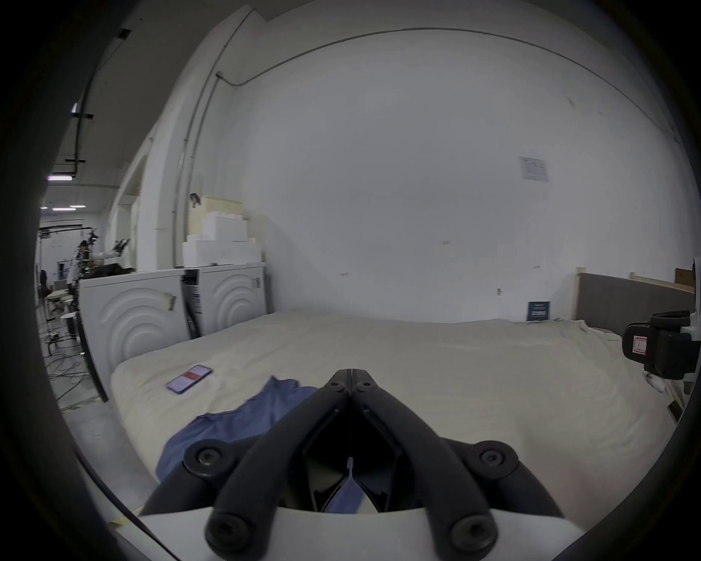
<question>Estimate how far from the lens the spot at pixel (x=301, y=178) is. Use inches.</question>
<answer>It's roughly 54.4 in from the lens.</answer>
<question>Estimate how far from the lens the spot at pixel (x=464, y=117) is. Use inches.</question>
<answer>It's roughly 37.1 in from the lens.</answer>
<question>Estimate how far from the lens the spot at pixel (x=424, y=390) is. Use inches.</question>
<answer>It's roughly 19.0 in from the lens.</answer>
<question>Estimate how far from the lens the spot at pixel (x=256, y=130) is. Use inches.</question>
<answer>It's roughly 58.5 in from the lens.</answer>
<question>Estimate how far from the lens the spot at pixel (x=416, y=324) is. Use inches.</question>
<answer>It's roughly 41.8 in from the lens.</answer>
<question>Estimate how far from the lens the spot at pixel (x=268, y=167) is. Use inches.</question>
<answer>It's roughly 57.9 in from the lens.</answer>
